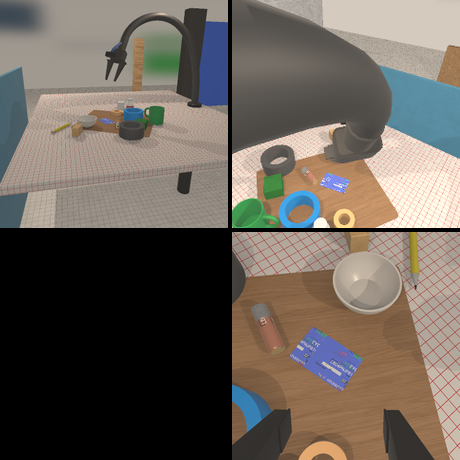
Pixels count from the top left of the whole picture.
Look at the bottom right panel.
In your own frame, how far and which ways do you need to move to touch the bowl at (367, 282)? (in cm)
right: 1.9, up: 6.2 and forward: 27.4
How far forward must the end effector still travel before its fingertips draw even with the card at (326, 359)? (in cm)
20.6
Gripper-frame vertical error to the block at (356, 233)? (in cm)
up: 13.4
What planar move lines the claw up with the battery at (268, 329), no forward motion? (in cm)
left: 11.1 and up: 0.3
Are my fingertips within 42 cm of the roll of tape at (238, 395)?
Yep
